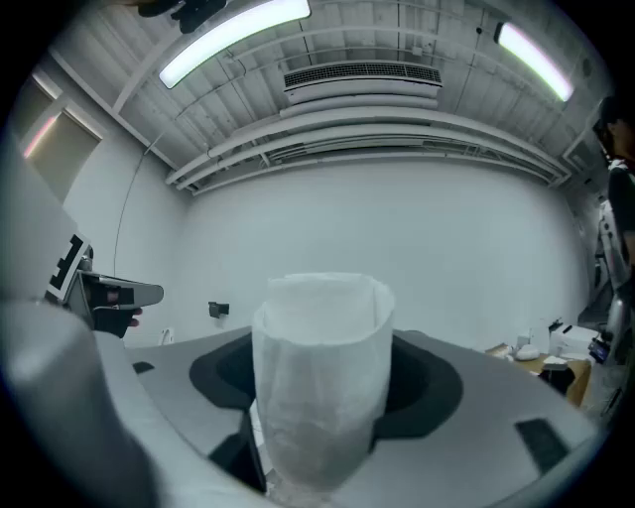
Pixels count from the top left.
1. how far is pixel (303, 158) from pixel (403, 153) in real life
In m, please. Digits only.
1.02
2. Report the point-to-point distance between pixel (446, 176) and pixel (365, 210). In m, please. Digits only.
0.99
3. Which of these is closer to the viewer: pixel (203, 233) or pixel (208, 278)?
pixel (208, 278)
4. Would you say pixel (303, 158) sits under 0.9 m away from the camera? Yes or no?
No.
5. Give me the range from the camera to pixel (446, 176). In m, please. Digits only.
1.14
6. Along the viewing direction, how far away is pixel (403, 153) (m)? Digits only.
1.17
